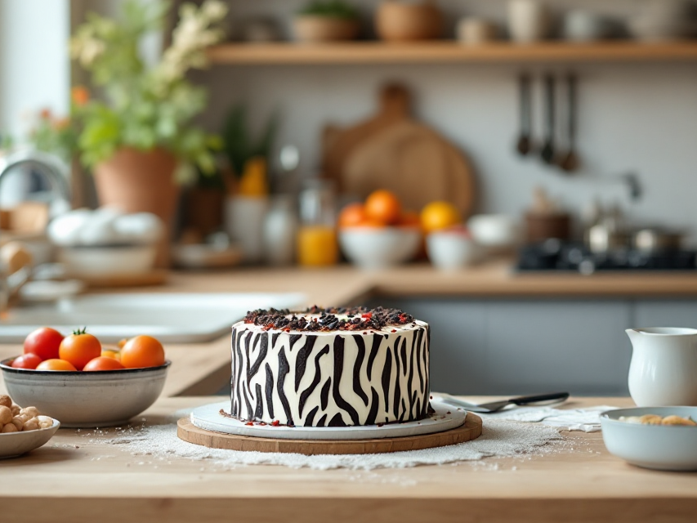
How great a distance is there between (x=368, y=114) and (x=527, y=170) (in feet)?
1.91

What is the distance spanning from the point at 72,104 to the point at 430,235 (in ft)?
3.78

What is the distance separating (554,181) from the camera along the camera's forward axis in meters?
4.09

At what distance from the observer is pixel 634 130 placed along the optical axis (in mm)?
4058

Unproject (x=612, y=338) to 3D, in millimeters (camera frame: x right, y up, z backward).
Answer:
(703, -206, -3186)

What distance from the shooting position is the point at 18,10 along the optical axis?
338cm

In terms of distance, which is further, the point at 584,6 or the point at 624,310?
the point at 584,6

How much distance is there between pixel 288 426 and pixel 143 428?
0.21m

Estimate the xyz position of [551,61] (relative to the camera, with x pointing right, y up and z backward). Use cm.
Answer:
(69, 68, -403)

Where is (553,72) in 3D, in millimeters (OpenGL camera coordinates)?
(699, 646, -4050)

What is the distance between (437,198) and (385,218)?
434mm

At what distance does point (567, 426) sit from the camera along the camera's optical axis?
4.55ft

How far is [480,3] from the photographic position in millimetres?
4042

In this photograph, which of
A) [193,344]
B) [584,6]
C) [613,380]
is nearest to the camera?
[193,344]

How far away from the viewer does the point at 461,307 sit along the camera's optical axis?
3.22 metres

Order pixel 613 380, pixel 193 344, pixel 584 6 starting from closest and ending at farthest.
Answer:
pixel 193 344
pixel 613 380
pixel 584 6

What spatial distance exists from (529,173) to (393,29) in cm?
71

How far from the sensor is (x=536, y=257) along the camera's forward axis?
132 inches

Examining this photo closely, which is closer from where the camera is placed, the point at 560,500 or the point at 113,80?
the point at 560,500

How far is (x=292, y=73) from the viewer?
4.11 metres

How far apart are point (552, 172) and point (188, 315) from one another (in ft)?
5.69

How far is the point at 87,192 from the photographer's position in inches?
141

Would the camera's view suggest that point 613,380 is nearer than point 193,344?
No
